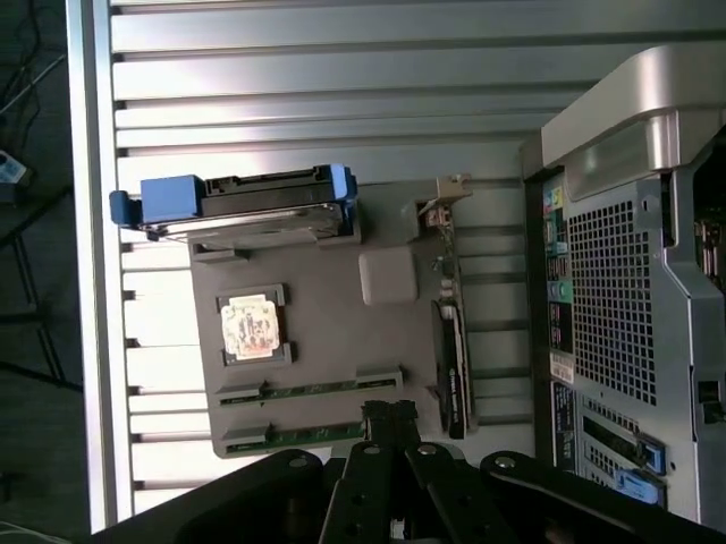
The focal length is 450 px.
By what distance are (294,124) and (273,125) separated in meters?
0.02

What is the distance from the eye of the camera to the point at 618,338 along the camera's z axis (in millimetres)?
261

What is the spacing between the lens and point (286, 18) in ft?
1.22

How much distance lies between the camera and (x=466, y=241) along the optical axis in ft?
1.23

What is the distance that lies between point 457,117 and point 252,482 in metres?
0.35

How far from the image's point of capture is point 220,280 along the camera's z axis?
362mm

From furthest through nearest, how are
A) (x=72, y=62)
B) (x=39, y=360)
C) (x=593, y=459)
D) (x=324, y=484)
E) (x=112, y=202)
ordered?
(x=39, y=360) → (x=72, y=62) → (x=593, y=459) → (x=112, y=202) → (x=324, y=484)

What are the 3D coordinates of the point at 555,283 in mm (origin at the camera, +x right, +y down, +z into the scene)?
(149, 5, 342)

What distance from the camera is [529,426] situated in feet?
1.22

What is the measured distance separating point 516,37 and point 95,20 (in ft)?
1.16

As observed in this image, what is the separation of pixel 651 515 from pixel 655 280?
0.18m

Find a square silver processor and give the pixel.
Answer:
(250, 329)

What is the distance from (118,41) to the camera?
37.0 cm

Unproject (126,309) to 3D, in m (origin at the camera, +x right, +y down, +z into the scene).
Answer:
(-0.196, 0.027, 0.370)

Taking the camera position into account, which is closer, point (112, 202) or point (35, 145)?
point (112, 202)

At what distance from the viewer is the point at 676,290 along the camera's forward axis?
0.21 metres

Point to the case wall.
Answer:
(624,296)

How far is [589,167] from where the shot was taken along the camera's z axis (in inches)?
11.18

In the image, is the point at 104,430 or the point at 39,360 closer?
the point at 104,430

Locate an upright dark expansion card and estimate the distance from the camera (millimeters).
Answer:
(452, 341), 291 millimeters

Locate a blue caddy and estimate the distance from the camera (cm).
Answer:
(250,204), 21.6 cm
